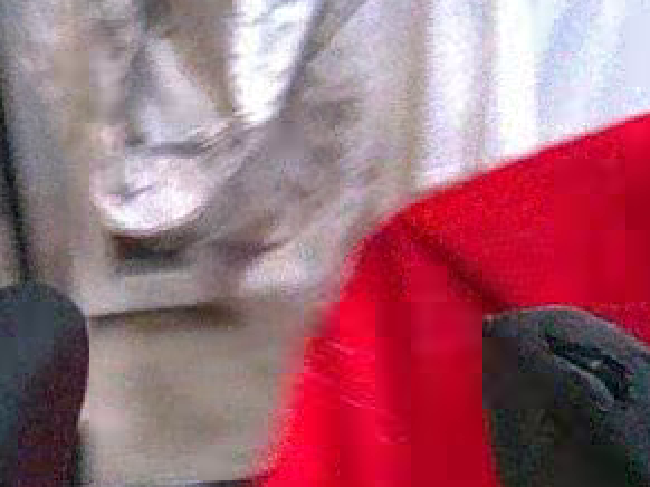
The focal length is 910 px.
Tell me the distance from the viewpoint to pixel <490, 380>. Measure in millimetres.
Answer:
Approx. 100 mm.
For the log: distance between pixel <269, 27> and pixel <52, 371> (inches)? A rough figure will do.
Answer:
Approx. 23 in.
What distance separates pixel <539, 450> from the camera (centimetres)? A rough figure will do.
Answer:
Approx. 9 cm.
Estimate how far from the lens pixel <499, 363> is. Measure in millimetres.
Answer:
Approx. 98 mm.
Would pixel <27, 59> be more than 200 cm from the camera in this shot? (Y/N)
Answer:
N.
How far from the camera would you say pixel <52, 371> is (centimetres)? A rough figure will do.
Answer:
Approx. 8 cm.
